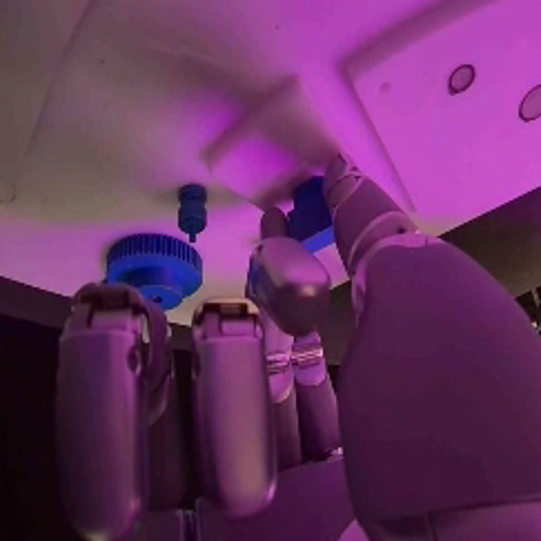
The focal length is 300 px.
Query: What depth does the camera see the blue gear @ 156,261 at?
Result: I'd estimate 17.0 cm.
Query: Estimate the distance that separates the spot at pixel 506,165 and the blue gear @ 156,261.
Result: Looks like 20.9 cm.
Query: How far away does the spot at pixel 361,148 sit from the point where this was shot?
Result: Around 13.4 cm.
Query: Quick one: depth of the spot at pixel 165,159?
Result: Close to 12.8 cm.
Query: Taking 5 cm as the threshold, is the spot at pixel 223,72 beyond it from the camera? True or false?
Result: true
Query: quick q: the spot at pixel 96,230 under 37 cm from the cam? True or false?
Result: true
